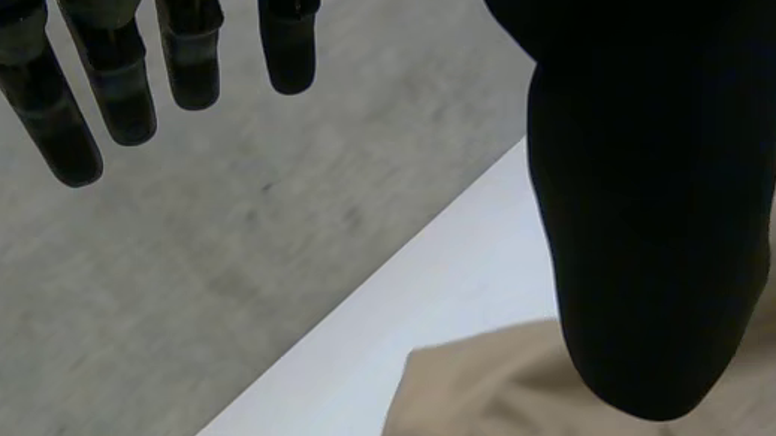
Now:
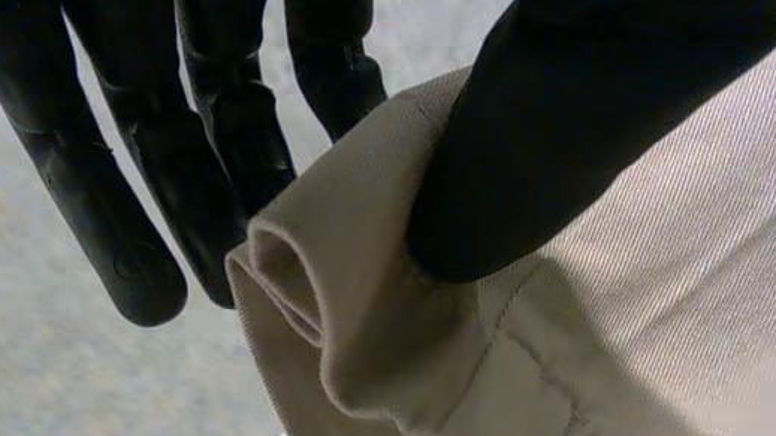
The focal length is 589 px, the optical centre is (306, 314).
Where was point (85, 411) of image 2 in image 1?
out of view
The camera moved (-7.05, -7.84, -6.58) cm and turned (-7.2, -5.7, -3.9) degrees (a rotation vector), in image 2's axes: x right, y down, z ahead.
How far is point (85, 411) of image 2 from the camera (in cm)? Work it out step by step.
In image 1: out of view, so can't triangulate
Depth by eye ≈ 65.7 cm
